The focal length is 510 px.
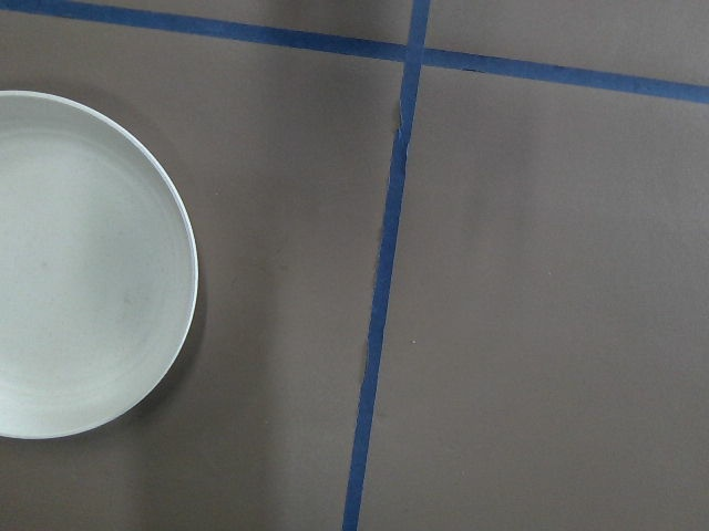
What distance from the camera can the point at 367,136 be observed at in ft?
1.035

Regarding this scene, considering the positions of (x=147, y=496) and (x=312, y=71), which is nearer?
(x=312, y=71)

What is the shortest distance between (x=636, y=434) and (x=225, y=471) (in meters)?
0.271

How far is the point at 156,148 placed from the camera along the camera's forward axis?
319 mm

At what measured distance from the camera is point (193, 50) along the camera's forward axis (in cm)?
31.0

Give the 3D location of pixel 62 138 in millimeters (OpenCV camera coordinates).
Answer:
(-177, -76, 309)

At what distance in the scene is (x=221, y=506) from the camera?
338 millimetres

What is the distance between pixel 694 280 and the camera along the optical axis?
32.6 centimetres

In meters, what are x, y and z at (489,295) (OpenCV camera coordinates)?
(0.085, 0.021, 0.327)

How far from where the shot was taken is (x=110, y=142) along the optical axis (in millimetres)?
308

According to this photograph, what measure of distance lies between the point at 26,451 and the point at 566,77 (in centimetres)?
42.2

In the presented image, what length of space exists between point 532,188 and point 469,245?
0.172 feet

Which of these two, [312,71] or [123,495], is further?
[123,495]

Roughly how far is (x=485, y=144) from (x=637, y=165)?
9.6 cm

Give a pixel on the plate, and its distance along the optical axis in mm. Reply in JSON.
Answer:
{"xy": [78, 266], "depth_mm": 320}

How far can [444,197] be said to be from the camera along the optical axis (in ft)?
1.050

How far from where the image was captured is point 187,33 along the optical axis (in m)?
0.309
